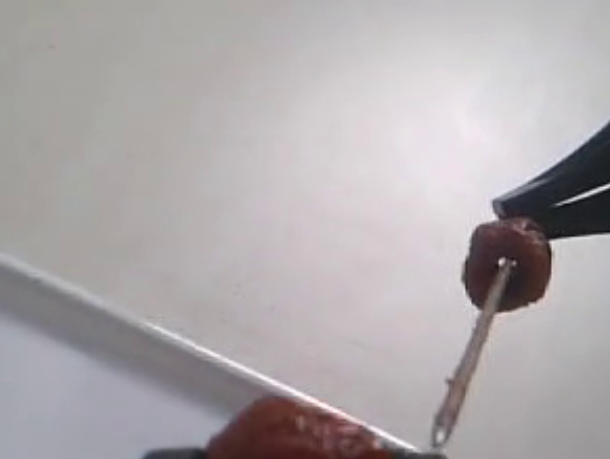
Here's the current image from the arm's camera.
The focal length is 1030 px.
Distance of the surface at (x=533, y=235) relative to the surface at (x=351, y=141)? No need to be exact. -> 25 cm.
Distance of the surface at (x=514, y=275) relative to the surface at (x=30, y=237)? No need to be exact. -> 21 cm.
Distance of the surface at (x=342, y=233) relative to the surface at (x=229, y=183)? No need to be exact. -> 6 cm.
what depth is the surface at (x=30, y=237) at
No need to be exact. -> 41 cm.
